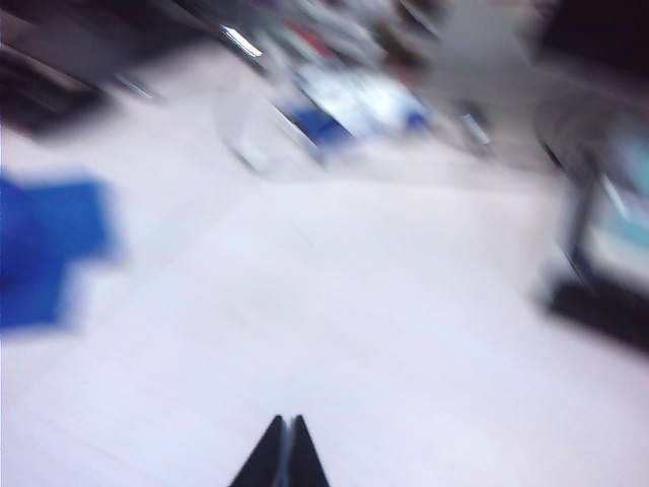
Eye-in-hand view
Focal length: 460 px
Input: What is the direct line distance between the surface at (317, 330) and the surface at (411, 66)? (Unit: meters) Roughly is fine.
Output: 0.47 meters
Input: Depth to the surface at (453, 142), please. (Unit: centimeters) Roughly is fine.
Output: 63 centimeters
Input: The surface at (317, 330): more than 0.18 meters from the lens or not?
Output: Yes
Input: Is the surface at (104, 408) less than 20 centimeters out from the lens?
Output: No
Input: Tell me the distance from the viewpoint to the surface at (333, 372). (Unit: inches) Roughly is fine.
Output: 15 inches
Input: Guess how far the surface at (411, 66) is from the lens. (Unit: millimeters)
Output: 698 millimeters
